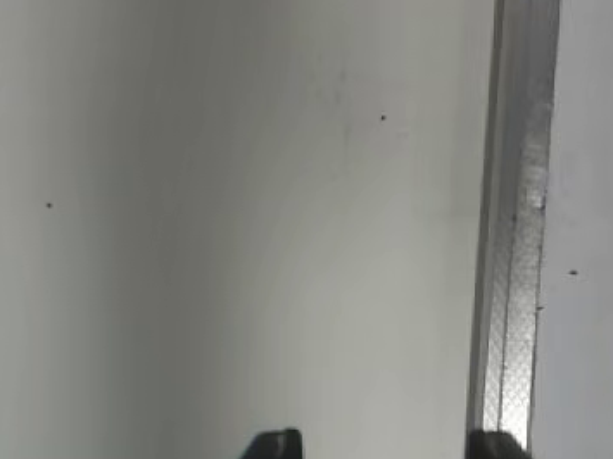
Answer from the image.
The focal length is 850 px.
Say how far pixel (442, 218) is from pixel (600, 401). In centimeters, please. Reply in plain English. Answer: The real-world distance between pixel (442, 218) and pixel (600, 401) is approximately 8.2cm.
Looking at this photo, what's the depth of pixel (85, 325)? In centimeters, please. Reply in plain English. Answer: Pixel (85, 325) has a depth from the camera of 29.3cm.
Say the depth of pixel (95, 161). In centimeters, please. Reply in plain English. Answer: From where the picture was taken, pixel (95, 161) is about 29.3cm away.
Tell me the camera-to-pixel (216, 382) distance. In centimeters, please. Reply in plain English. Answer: The depth of pixel (216, 382) is 29.1cm.
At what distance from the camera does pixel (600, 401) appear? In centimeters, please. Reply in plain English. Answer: Pixel (600, 401) is at a depth of 28.1cm.
